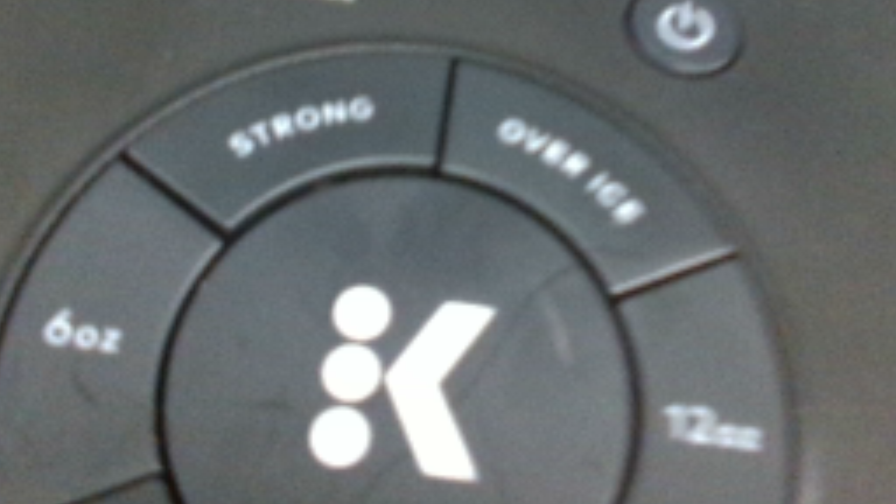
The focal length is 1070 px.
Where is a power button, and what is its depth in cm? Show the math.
Pixel: (684, 29)
Edge pixels: (631, 31), (740, 31)
Span in the image = 740 - 631 = 109 px
Physical span: about 1.2 cm
Depth = focal length * physical span / span in the image = 1070 * 1.2 / 109 = 11.8 cm
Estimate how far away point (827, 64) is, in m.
0.112
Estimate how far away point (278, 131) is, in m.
0.099
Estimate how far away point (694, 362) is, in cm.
9.3
